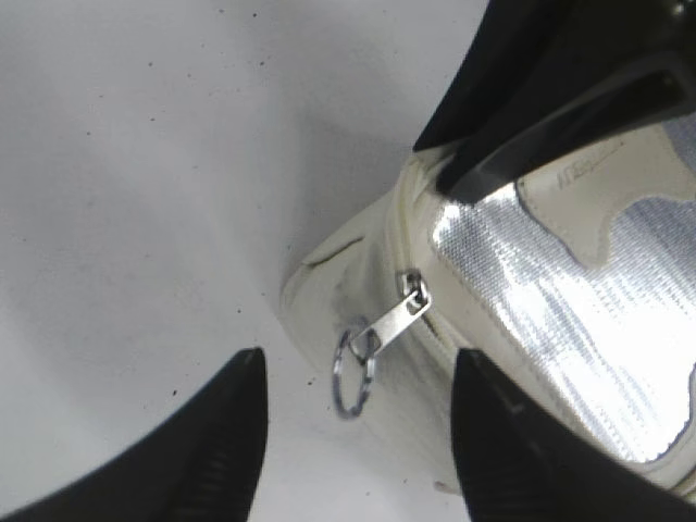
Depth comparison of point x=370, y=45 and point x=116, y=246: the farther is point x=370, y=45.
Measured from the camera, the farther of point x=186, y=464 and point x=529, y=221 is point x=529, y=221.
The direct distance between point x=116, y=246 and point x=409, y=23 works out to 9.1 inches.
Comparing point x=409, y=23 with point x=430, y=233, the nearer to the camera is point x=430, y=233.
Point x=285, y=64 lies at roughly 12.1 inches from the camera.
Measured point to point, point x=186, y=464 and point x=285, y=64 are 10.6 inches apart.
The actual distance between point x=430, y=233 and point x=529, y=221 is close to 1.5 inches.
